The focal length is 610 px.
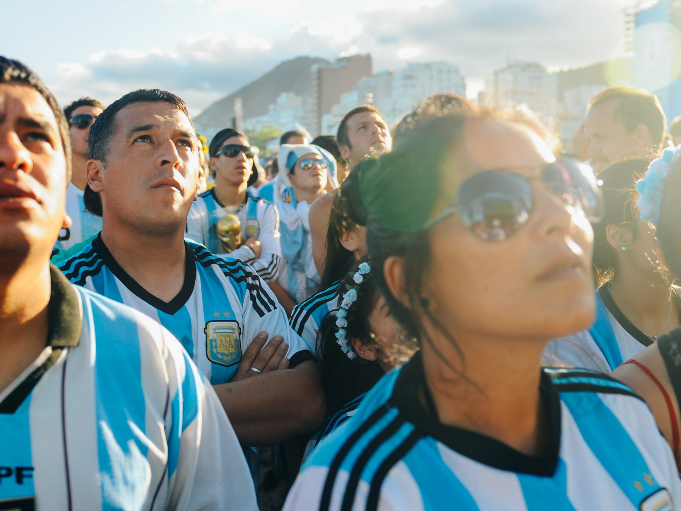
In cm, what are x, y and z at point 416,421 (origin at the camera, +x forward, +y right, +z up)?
(145, 17, -38)

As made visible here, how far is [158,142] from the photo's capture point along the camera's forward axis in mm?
3098

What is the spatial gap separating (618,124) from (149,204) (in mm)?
3765

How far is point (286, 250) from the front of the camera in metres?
5.27

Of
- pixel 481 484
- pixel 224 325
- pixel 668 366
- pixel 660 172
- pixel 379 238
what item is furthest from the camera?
pixel 224 325

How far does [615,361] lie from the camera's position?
2.80 meters

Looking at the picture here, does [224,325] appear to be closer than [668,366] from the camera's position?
No

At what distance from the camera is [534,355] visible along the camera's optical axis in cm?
155

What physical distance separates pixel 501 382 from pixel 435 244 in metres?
0.38

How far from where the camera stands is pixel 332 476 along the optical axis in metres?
1.35

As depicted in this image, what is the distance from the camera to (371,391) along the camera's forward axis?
168cm

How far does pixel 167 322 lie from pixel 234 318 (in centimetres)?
33

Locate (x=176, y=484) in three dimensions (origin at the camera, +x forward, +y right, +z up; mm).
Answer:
(1760, -472, -654)

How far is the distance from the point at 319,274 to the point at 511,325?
10.8 ft

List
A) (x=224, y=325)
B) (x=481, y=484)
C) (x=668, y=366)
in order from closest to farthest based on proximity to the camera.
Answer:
(x=481, y=484) → (x=668, y=366) → (x=224, y=325)

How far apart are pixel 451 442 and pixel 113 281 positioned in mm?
2036

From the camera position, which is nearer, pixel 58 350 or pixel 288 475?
pixel 58 350

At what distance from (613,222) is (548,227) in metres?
1.78

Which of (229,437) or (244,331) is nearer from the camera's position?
(229,437)

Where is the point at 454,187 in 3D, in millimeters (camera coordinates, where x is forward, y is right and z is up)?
(1518, 280, 169)

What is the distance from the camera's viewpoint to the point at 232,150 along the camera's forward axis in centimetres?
675

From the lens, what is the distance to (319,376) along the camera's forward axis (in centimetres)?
287

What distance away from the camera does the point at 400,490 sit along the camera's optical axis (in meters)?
1.33
